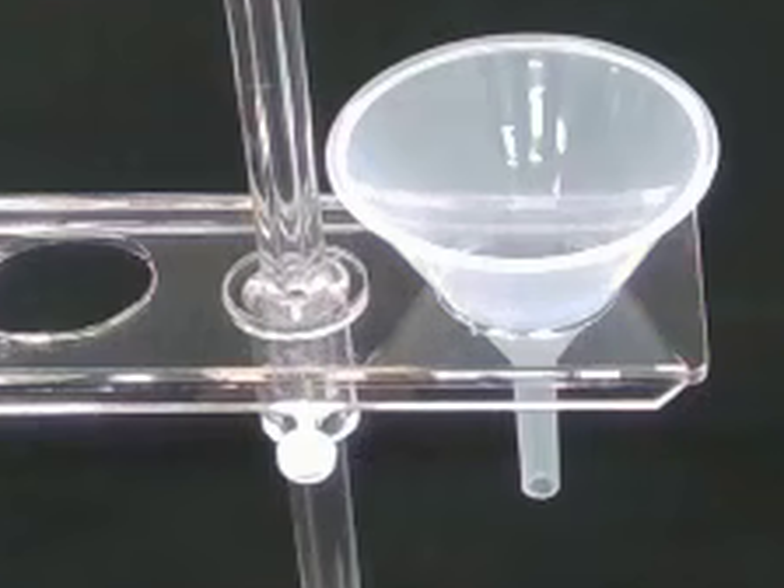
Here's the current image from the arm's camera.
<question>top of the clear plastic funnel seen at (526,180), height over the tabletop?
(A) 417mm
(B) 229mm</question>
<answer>B</answer>
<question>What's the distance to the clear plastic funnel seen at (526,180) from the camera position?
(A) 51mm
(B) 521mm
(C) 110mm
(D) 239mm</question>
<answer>B</answer>
